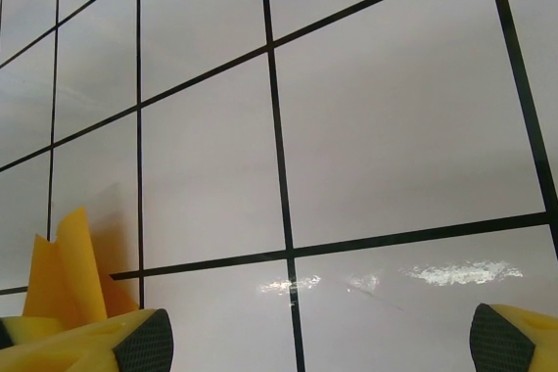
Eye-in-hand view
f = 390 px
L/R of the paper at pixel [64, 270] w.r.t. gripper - Left
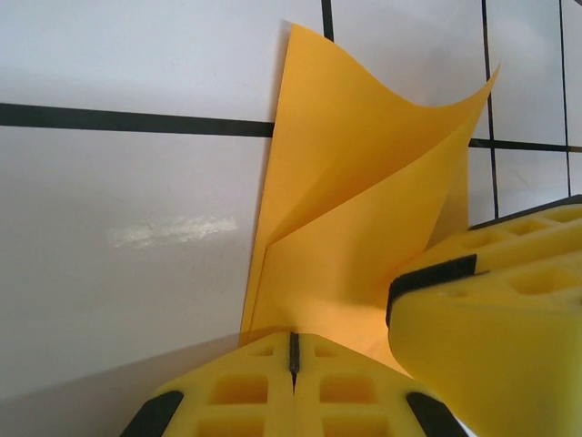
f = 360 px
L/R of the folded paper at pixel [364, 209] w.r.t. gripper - Right
